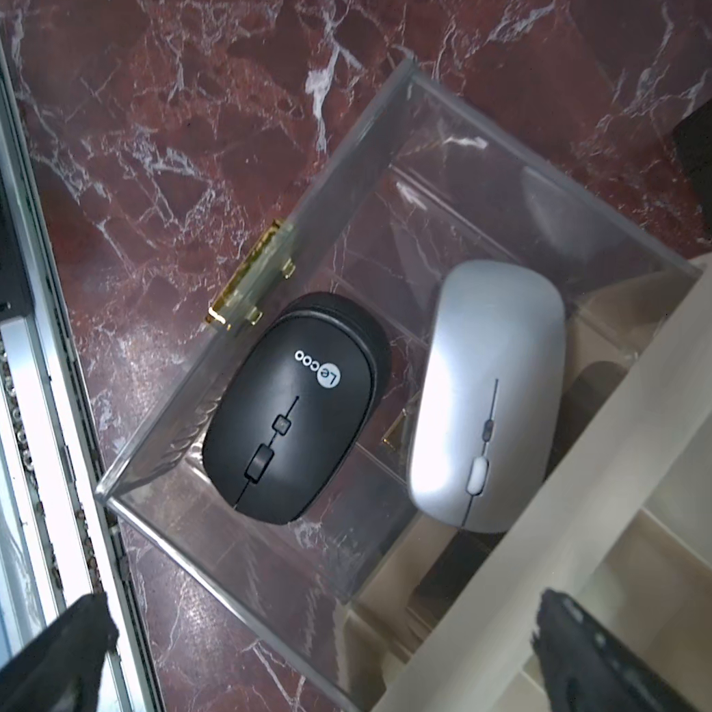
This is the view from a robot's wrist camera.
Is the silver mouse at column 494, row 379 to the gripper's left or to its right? right
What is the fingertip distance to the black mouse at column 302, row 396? 10.0 centimetres
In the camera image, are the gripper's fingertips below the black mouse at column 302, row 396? yes
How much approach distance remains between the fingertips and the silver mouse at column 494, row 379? 10.4 centimetres
